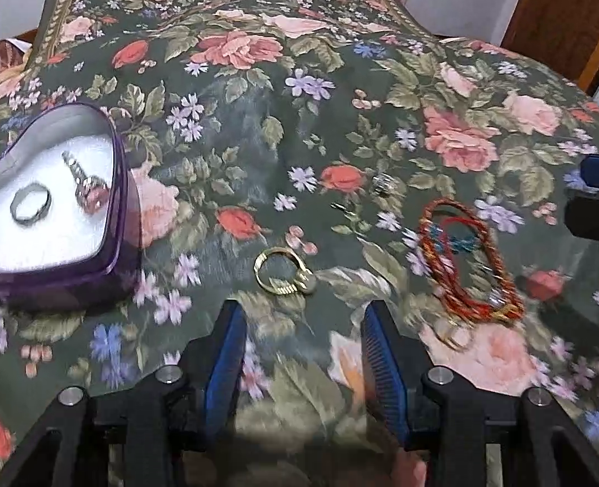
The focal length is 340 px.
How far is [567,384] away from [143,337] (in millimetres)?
184

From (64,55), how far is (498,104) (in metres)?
0.347

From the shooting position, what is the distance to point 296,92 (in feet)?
0.598

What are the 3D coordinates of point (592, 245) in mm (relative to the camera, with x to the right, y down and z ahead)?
(159, 4, 135)

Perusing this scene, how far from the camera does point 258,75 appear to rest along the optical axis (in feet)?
0.589

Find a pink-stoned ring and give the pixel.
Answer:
(89, 189)

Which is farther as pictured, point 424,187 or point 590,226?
point 424,187

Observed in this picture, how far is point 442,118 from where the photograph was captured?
208 mm

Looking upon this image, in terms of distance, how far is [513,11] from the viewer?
146.9 centimetres

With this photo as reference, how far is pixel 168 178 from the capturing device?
159mm

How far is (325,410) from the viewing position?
0.109m

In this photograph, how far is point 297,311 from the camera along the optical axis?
0.131 meters

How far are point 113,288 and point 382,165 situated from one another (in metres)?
0.148

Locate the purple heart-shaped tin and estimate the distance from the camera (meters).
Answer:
(43,205), 0.113 meters

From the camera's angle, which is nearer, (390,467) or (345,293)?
(390,467)

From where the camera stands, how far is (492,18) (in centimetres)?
161.1

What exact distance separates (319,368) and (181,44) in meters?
0.211

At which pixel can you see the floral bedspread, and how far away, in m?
(360,100), 0.192 m

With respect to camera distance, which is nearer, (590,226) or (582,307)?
(590,226)

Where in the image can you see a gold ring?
[283, 275]

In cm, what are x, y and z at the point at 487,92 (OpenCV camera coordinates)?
(14.9, -11.8, 22.2)
